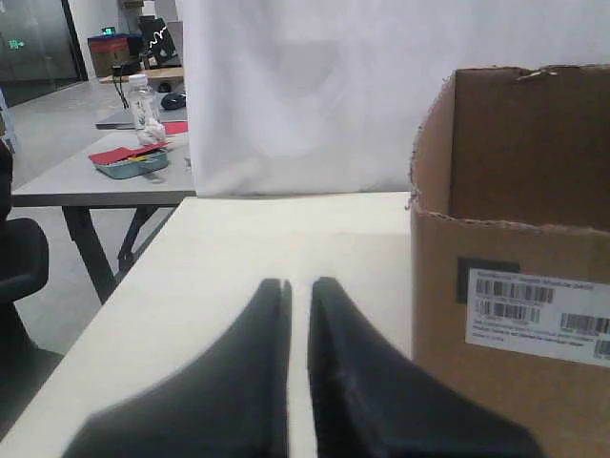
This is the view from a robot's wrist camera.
When the labelled box seen at (496, 391) and pixel (383, 212) are compared by distance to the camera, the closer is the labelled box seen at (496, 391).
When pixel (144, 357) and pixel (377, 51) are compared by distance to the camera, the closer is pixel (144, 357).
When pixel (167, 101) and pixel (573, 209) are compared by distance to the camera, the closer is pixel (573, 209).
When pixel (158, 79) and pixel (165, 368) are compared by distance to the camera, the closer is pixel (165, 368).
The distance of the labelled box seen at (496, 391) from pixel (377, 51) is about 18.9 inches.
